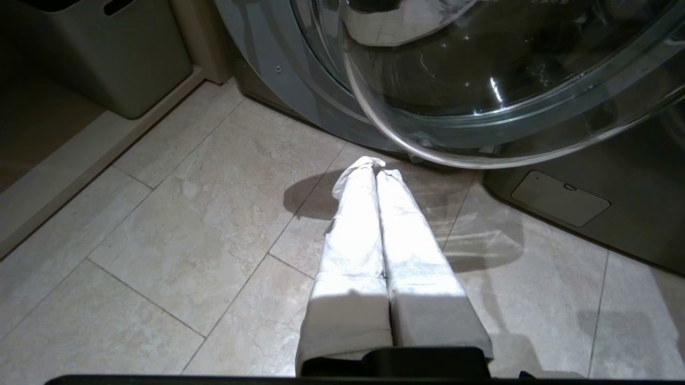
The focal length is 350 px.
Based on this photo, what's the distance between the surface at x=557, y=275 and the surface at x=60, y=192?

About 114.5cm.

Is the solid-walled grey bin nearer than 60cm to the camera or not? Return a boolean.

False

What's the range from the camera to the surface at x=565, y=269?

About 76.6cm.

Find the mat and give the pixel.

Not in frame.

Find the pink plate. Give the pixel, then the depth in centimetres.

No pink plate in this image.

